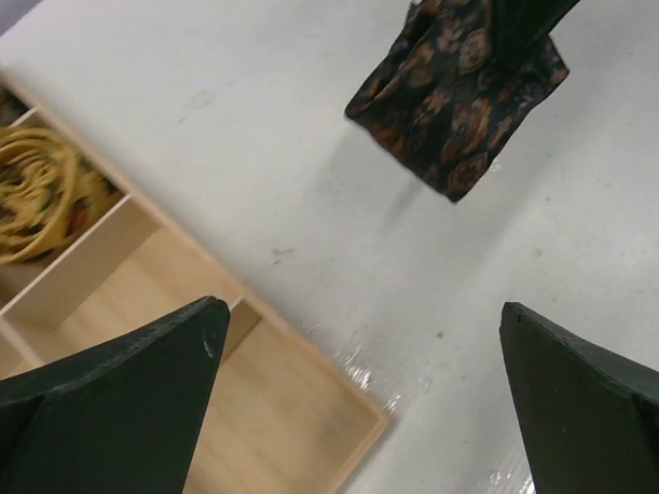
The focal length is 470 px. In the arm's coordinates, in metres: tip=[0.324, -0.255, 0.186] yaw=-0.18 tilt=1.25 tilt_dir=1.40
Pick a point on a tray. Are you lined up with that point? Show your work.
Tray: pixel (278, 425)
Going straight down, the gripper lands at: (378, 376)
Offset right in the picture ≈ -0.064 m
Offset up in the picture ≈ -0.032 m
Picture right, in the arm's axes = (cos(yaw), sin(yaw)) = (cos(-0.18), sin(-0.18)) = (0.984, -0.179)
Picture up, in the arm's axes = (-sin(yaw), cos(yaw)) = (0.179, 0.984)
Move = offset right · picture right + offset up · picture up = -0.064 · (0.984, -0.179) + (-0.032) · (0.179, 0.984) = (-0.069, -0.020) m
New position = tip + move = (0.324, -0.255) + (-0.069, -0.020) = (0.255, -0.275) m
Distance to move = √((-0.069)² + (-0.020)²) = 0.072 m
Lined up (within 0.02 m)? 0.072 ≥ 0.02, so no
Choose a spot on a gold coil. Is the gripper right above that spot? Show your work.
Gold coil: pixel (9, 199)
Going straight down, the gripper lands at: (378, 376)
Offset right in the picture ≈ -0.250 m
Offset up in the picture ≈ 0.109 m
Picture right, in the arm's axes = (cos(yaw), sin(yaw)) = (cos(-0.18), sin(-0.18)) = (0.984, -0.179)
Picture up, in the arm's axes = (-sin(yaw), cos(yaw)) = (0.179, 0.984)
Move = offset right · picture right + offset up · picture up = -0.250 · (0.984, -0.179) + 0.109 · (0.179, 0.984) = (-0.226, 0.152) m
New position = tip + move = (0.324, -0.255) + (-0.226, 0.152) = (0.098, -0.103) m
Distance to move = √((-0.226)² + 0.152²) = 0.272 m
Lined up (within 0.02 m)? 0.272 ≥ 0.02, so no
